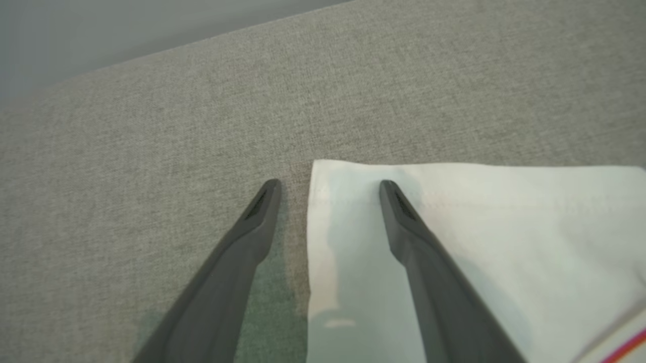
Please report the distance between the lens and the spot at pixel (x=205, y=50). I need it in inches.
5.4 inches

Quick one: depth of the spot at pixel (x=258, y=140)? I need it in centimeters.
11.4 centimeters

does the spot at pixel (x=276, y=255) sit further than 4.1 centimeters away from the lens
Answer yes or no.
yes

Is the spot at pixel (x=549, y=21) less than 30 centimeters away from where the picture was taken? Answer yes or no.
yes

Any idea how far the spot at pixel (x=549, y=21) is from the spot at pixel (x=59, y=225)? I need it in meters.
0.268 meters

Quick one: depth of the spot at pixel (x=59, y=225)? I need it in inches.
4.5 inches

